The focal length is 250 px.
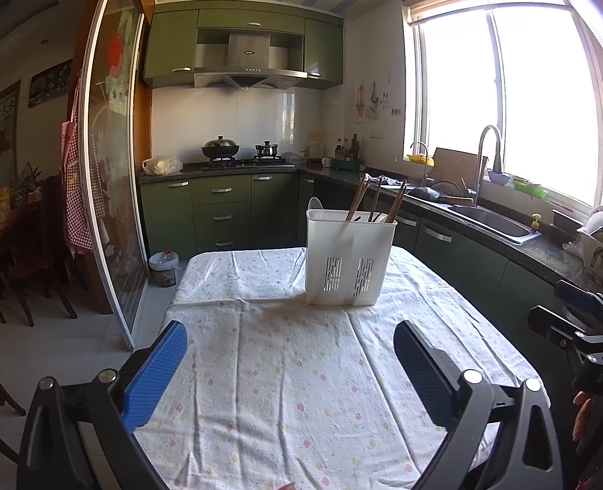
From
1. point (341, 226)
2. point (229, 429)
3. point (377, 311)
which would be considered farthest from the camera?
point (377, 311)

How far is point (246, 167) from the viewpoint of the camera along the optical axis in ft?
6.172

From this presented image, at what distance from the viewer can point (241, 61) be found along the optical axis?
1675mm

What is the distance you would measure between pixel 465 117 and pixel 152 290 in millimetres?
2460

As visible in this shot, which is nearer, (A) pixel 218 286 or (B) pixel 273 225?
(A) pixel 218 286

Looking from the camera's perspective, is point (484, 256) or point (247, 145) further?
point (247, 145)

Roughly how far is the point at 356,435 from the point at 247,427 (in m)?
0.117

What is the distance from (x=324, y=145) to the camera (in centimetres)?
246.3

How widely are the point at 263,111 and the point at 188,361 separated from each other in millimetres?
2431

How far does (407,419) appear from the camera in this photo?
0.726 feet

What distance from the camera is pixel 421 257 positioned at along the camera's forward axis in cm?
92.5

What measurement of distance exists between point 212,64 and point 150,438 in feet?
8.592

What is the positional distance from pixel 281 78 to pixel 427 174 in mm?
1412

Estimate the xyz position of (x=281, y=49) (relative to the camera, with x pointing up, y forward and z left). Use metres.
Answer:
(1.978, 1.977, 0.173)

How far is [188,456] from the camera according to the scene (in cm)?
16.5

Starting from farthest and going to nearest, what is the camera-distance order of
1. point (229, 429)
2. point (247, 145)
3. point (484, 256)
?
point (247, 145) > point (484, 256) > point (229, 429)

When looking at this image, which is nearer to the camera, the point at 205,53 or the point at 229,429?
the point at 229,429

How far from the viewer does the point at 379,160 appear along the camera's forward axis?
74.19 inches

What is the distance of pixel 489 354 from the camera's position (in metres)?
0.301

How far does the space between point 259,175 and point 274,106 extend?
2.984 ft

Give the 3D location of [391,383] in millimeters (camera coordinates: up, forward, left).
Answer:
(-177, 275, -118)

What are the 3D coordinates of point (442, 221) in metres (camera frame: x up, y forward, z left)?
(0.089, 0.800, -0.508)

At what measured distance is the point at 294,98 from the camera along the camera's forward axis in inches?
89.58
